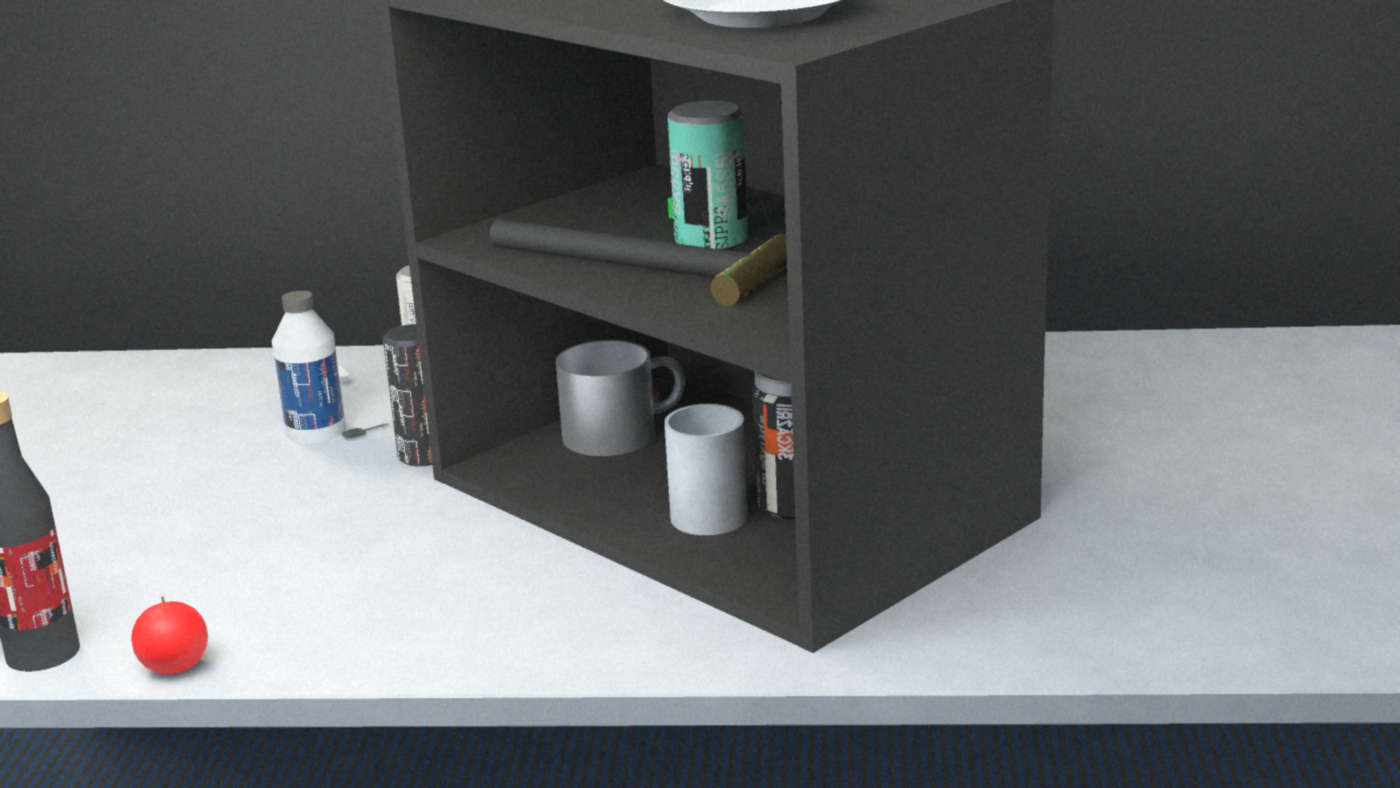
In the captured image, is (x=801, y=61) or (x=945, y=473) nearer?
(x=801, y=61)

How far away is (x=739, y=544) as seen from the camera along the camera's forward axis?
1.681m

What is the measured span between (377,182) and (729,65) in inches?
40.46

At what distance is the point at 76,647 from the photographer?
5.222 ft

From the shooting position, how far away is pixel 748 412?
1939 millimetres

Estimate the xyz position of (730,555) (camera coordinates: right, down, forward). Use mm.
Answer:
(26, 140, 1663)

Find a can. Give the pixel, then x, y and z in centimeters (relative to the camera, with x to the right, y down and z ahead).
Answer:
(708, 174), at (0.7, -19.0, 166.0)

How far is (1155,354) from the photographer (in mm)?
2062

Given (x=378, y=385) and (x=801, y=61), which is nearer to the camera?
(x=801, y=61)

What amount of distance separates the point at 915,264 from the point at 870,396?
109mm

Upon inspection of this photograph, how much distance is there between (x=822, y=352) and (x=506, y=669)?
1.197 ft

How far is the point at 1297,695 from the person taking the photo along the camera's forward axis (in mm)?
1452

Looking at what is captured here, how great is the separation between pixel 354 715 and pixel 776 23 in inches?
24.97

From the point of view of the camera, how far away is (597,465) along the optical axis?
1.843 m

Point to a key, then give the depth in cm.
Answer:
(360, 432), 196.9 cm

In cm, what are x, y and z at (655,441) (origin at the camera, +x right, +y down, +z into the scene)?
(-4.4, 4.7, 188.6)

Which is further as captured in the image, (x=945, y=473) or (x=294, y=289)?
(x=294, y=289)

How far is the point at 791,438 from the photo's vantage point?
168.0 cm

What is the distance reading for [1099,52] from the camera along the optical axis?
2209mm
